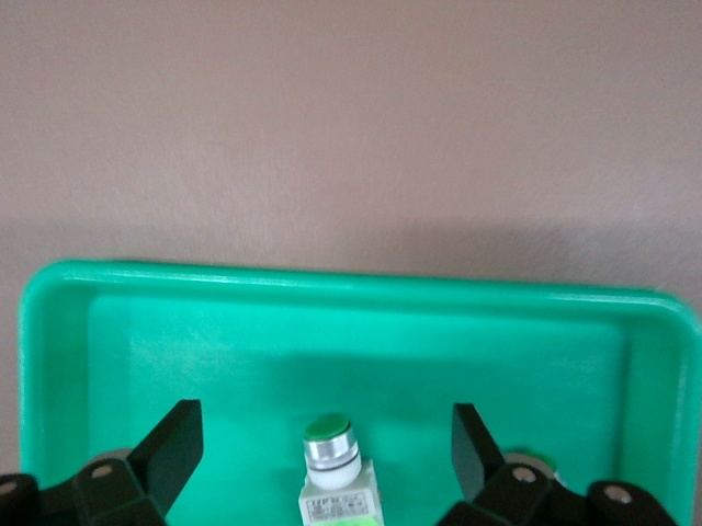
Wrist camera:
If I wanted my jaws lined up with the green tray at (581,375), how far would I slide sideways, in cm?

12.9 cm to the right

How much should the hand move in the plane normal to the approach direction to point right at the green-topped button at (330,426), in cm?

0.2 cm to the left, 2.4 cm down

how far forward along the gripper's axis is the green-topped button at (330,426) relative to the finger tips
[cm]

around 5.1 cm

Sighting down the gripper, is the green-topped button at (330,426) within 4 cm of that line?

yes

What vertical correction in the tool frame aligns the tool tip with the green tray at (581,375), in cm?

0.1 cm up

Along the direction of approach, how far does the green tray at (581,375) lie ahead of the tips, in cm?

around 5.7 cm

